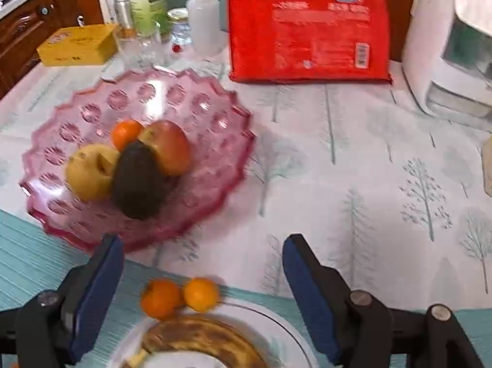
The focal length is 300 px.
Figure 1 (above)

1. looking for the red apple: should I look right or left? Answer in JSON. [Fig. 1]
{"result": "left"}
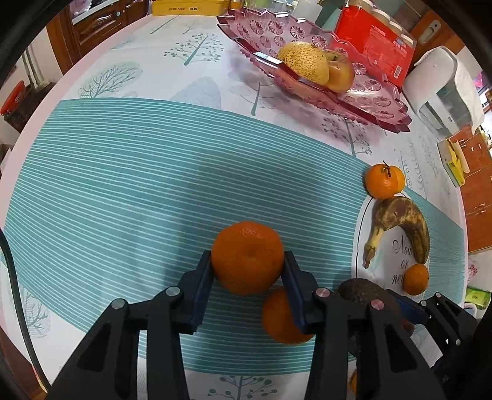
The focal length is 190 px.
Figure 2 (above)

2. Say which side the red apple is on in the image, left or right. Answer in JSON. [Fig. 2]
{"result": "right"}
